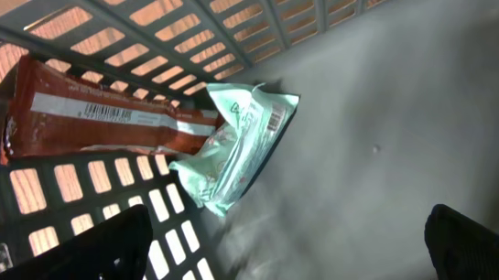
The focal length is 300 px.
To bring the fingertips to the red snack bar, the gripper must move 115 millimeters left, 3 millimeters up and 71 millimeters forward.
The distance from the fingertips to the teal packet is 156 millimeters.
